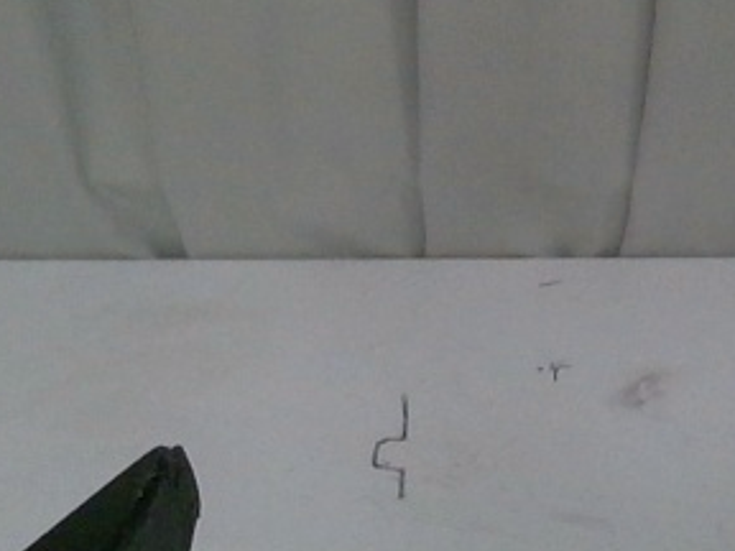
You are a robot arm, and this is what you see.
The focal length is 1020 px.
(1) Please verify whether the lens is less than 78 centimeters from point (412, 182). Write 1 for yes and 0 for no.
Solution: 1
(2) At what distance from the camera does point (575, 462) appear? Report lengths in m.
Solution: approx. 0.464 meters
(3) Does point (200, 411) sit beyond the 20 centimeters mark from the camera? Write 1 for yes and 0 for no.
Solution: 1
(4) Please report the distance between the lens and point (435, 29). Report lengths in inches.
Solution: approx. 19.9 inches
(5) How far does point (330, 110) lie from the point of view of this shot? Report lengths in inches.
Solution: approx. 21.6 inches
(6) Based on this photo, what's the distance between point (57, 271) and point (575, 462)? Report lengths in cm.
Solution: approx. 34.3 centimeters
